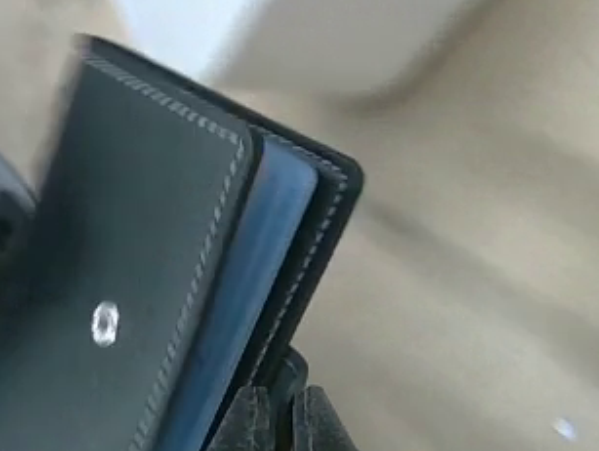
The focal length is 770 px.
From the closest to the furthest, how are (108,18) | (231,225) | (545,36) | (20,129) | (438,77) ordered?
(231,225), (545,36), (438,77), (108,18), (20,129)

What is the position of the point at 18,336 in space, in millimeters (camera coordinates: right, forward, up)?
(-74, 198, -29)

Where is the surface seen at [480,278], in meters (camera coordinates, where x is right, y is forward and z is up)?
(0.058, 0.245, -0.017)

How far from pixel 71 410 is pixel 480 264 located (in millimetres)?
134

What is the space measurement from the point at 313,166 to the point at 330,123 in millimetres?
144

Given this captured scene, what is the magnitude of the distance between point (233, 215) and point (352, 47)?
0.10 meters

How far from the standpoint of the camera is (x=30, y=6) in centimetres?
50.3

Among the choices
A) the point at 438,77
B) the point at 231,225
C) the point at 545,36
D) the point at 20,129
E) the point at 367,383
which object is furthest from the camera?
the point at 20,129

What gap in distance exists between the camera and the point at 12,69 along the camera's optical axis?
1.756 ft

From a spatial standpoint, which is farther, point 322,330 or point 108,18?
point 108,18

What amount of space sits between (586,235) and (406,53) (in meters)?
0.08

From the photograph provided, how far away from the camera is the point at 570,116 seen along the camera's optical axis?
0.723 feet

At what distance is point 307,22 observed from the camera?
0.21 meters

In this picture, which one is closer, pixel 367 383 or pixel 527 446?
pixel 527 446

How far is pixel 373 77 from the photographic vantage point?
251 millimetres

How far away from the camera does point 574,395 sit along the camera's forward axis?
0.22 m

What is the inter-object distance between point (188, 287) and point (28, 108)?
15.99 inches

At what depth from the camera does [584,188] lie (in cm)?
21.8

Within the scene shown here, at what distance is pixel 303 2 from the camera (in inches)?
8.02

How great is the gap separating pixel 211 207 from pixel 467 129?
0.12 metres

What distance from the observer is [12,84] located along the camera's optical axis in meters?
0.53

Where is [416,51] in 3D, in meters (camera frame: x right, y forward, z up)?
(0.036, 0.247, 0.053)
